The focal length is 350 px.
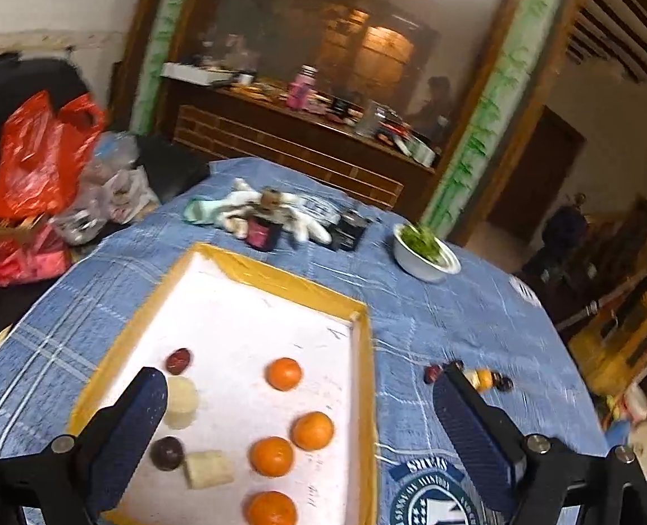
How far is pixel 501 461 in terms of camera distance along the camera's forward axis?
6.4cm

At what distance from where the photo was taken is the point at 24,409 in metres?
0.17

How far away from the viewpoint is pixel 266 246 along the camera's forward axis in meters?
0.52

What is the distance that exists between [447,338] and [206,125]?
4.087 ft

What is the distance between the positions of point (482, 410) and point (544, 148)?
5.35 m

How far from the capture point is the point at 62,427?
0.607 feet

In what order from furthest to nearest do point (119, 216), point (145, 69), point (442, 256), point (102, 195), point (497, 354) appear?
1. point (145, 69)
2. point (119, 216)
3. point (102, 195)
4. point (442, 256)
5. point (497, 354)

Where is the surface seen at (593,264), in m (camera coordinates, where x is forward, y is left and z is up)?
(2.891, -2.935, 0.007)

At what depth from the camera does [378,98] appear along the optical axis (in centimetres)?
136.8

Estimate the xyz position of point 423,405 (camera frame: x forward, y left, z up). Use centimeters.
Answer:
(37.8, -12.3, -17.1)

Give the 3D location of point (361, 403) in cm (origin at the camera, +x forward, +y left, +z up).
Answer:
(32.7, -4.0, -14.1)

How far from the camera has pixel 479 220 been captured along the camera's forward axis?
4.721ft

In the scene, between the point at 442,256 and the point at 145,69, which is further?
the point at 145,69

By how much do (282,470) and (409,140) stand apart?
1.37 meters

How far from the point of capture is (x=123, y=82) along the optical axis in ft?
4.15

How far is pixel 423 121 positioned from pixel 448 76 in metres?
0.25

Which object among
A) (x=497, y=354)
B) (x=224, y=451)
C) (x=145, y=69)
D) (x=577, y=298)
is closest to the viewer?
(x=224, y=451)

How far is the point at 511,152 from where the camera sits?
1.26 m

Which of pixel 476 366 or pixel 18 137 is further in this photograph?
pixel 18 137

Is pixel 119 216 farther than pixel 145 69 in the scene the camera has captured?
No

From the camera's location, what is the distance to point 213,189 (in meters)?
0.61

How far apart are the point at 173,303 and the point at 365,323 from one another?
0.23 meters

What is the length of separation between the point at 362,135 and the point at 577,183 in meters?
4.65
